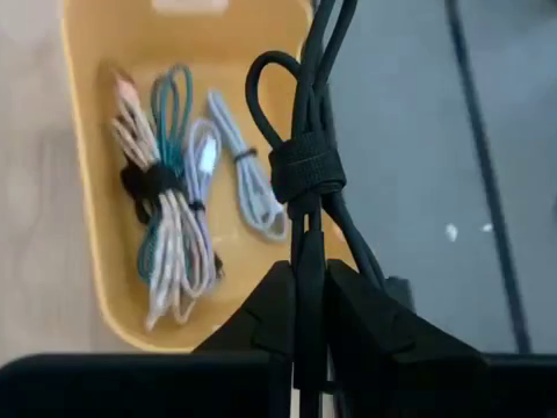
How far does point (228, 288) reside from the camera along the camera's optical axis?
0.835ft

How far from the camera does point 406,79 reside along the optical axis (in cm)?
146.2

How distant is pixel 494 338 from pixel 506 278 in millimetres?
230

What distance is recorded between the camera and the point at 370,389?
65mm

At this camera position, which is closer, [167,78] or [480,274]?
[167,78]

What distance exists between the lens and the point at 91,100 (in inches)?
8.15

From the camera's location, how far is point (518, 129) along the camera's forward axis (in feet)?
5.27

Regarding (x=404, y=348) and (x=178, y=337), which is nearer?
(x=404, y=348)

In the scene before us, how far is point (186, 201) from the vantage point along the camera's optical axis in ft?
0.77

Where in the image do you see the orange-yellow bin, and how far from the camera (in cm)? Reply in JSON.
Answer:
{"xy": [87, 174], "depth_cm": 16.9}

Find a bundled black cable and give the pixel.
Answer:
[302,163]

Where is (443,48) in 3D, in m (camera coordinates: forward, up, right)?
(1.569, 0.666, 0.684)

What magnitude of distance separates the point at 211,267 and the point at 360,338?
0.573ft

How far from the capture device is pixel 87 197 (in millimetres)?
167

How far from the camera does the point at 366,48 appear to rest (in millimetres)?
1430

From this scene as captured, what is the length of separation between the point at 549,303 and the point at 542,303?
36mm

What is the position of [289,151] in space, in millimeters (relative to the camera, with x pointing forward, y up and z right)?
(98, 15, 3)

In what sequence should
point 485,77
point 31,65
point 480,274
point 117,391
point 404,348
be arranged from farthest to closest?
point 485,77, point 480,274, point 31,65, point 404,348, point 117,391

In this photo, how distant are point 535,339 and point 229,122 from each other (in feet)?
5.25
